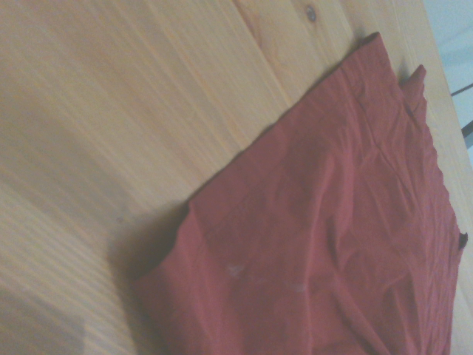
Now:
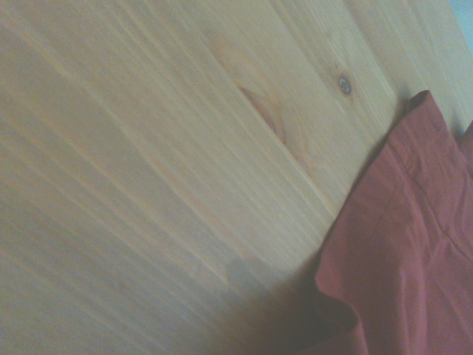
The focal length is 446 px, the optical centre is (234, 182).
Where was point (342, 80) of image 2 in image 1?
[309, 9]
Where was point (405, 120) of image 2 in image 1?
[357, 53]
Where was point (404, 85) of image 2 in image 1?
[361, 26]
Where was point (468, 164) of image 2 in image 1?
[404, 98]
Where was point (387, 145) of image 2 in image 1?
[339, 68]
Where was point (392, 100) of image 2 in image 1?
[348, 36]
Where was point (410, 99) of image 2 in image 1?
[364, 38]
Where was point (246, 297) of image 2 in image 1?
[222, 146]
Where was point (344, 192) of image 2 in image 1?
[301, 96]
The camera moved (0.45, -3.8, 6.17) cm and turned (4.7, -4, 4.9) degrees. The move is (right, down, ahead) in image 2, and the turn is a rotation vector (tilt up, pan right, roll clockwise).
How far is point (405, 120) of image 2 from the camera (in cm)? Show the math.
Match in image 1: (357, 53)
Lens distortion: small
Without the rotation = (357, 53) rotated by (-4.7, 4, -4.9) degrees = (378, 78)
Parallax in y = 78 - 120 = -42 px
Pixels from centre = 78 - 182 = -104 px
Depth = (focal length * move down - pixels from centre * move ahead) / parallax = (446 * (-3.8) - (-104) * 6.17) / (-42) = (-1694.8 - (-641.68)) / (-42) = -1053.12 / (-42) = 25.1 cm
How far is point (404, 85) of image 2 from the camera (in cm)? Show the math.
Match in image 1: (361, 26)
Lens distortion: small
Without the rotation = (361, 26) rotated by (-4.7, 4, -4.9) degrees = (379, 52)
Parallax in y = 52 - 85 = -33 px
Pixels from centre = 52 - 182 = -130 px
Depth = (focal length * move down - pixels from centre * move ahead) / parallax = (446 * (-3.8) - (-130) * 6.17) / (-33) = (-1694.8 - (-802.1)) / (-33) = -892.7 / (-33) = 27.1 cm
